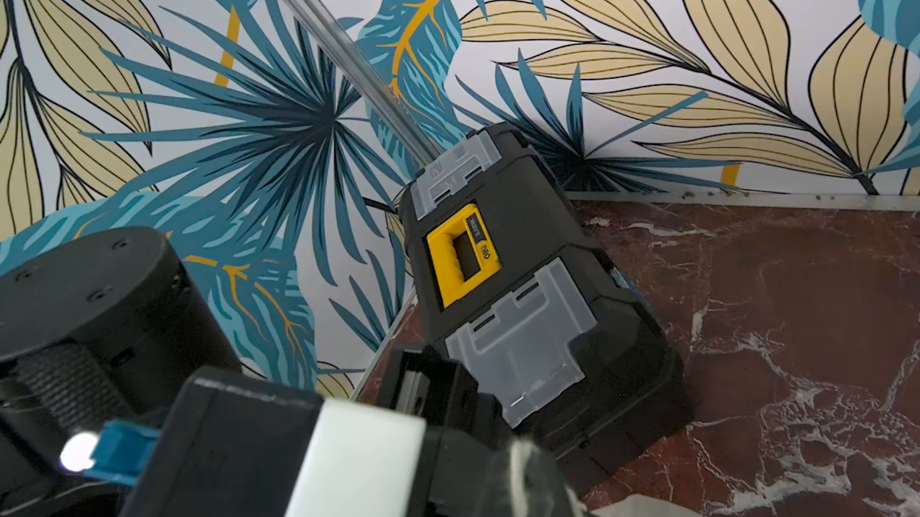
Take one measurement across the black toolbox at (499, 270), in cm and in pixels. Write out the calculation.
Actual span ≈ 41.1 cm
Endpoints: (425, 169), (635, 457)
Span in pixels = √((635 − 425)² + (457 − 169)²) = 356 px
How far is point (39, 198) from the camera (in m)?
0.520
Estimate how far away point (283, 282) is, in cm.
72.6
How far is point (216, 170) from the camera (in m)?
0.653
